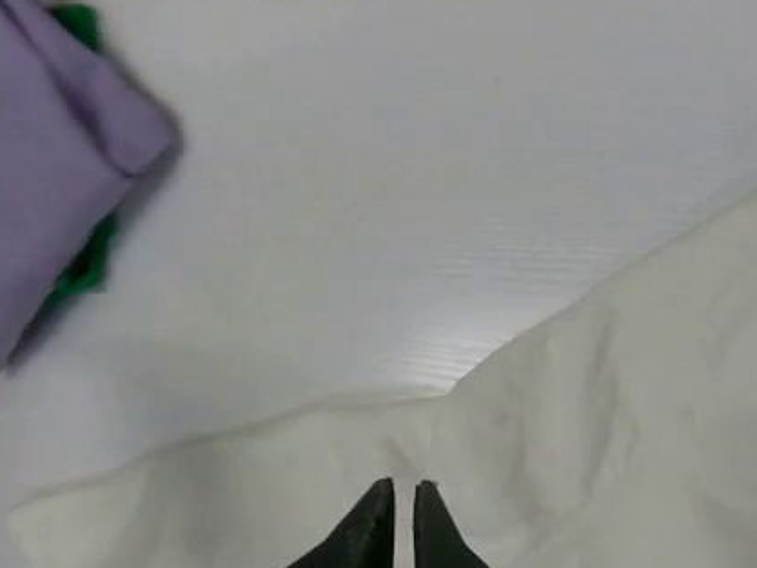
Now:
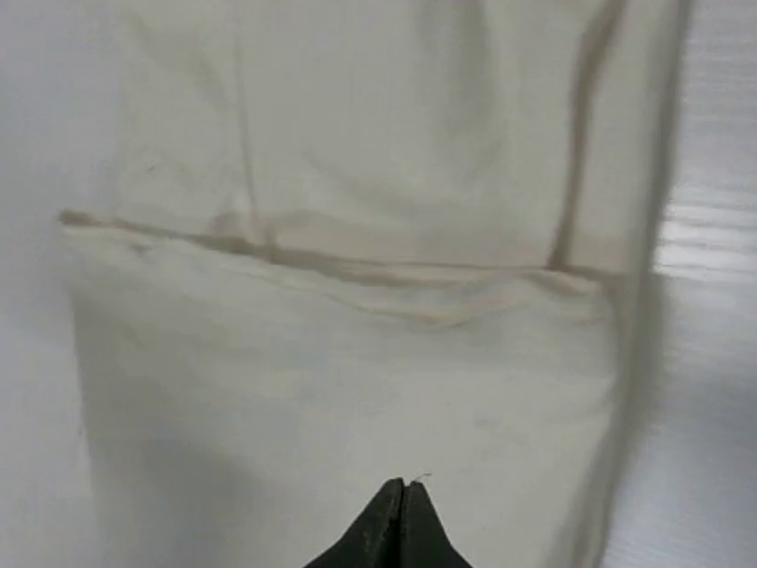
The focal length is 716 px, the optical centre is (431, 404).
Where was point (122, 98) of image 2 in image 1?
[308, 301]
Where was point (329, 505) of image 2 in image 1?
out of view
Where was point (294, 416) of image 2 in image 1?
hidden
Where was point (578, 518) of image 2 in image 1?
out of view
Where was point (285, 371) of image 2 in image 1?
hidden
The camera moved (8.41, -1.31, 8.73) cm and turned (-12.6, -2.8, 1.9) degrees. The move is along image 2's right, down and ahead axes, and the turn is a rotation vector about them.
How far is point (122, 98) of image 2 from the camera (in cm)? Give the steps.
In image 1: (308, 301)
Lens distortion: small
Without the rotation = (308, 301) rotated by (12.6, 2.8, -1.9) degrees = (332, 138)
Shift in x = 332 - 122 = 210 px
Pixels from centre = 332 - 431 = -99 px
Depth = (focal length · move right - pixels from centre · move ahead) / shift = (716 · 8.41 - (-99) · 8.73) / 210 = (6021.56 - (-864.27)) / 210 = 6885.83 / 210 = 32.8 cm
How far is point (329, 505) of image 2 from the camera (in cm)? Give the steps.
In image 1: out of view, so can't triangulate
Depth by eye ≈ 31.1 cm
